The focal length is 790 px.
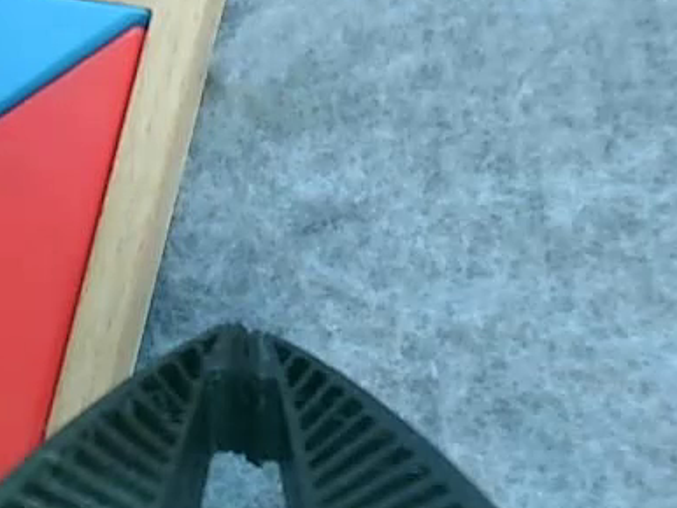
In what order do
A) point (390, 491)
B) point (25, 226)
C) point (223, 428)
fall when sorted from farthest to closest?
point (25, 226)
point (223, 428)
point (390, 491)

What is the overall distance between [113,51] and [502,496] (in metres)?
0.099

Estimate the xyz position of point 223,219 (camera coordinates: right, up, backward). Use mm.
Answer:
(-20, 6, -139)

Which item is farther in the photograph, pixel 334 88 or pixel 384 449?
pixel 334 88

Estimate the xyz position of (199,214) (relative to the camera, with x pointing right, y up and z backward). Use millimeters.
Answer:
(-25, 7, -140)

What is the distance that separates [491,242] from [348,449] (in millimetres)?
52

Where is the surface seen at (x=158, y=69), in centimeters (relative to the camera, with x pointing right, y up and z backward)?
(-3.1, 3.2, -13.5)

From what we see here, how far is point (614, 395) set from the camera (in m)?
0.131

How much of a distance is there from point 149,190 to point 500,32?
6.6 cm

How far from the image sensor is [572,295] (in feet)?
0.436

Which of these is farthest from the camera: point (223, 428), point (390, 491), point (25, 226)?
point (25, 226)

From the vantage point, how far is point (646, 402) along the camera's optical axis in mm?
131

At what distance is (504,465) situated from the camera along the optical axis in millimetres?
132

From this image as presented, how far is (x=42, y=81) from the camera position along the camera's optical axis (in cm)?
13.5

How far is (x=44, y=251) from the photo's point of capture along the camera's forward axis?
0.133 meters

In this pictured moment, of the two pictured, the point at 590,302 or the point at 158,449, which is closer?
the point at 158,449

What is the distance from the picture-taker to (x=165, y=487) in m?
0.091

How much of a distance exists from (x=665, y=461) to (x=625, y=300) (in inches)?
1.00

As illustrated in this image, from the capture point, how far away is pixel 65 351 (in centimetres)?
13.2

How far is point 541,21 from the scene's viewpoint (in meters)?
0.136

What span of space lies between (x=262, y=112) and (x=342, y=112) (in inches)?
0.57

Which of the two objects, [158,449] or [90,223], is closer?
[158,449]
